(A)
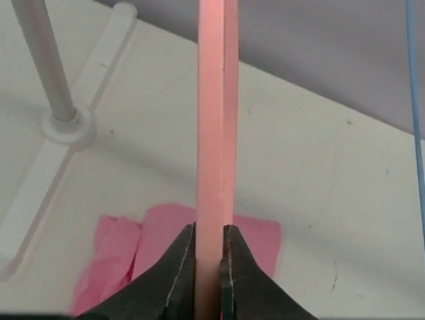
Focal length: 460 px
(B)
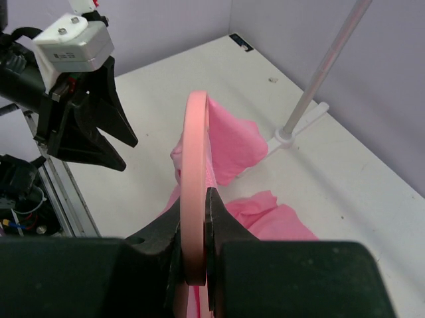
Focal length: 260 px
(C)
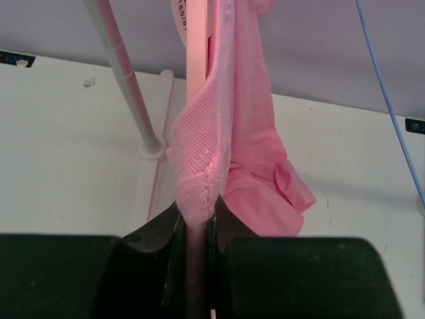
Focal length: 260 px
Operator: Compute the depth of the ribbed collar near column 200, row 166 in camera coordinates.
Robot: 8.6 centimeters.
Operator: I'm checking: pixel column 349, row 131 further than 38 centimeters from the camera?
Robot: Yes.
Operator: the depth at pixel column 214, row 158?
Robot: 8.7 centimeters.
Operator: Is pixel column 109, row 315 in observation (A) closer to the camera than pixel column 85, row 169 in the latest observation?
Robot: Yes.
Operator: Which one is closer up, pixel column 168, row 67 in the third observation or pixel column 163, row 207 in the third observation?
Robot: Pixel column 163, row 207 in the third observation.
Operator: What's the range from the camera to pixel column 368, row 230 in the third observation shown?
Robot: 48.6 centimeters.
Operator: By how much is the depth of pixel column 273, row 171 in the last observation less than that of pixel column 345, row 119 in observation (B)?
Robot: 35.1 centimeters.
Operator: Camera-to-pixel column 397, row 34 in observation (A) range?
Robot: 49.8 centimeters.
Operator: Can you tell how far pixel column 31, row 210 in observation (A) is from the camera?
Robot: 50.3 centimeters.
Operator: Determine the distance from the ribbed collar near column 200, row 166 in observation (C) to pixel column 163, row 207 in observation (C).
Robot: 43.2 centimeters.
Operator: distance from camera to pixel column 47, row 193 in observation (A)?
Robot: 51.6 centimeters.
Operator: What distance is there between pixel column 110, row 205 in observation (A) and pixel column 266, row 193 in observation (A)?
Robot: 18.4 centimeters.
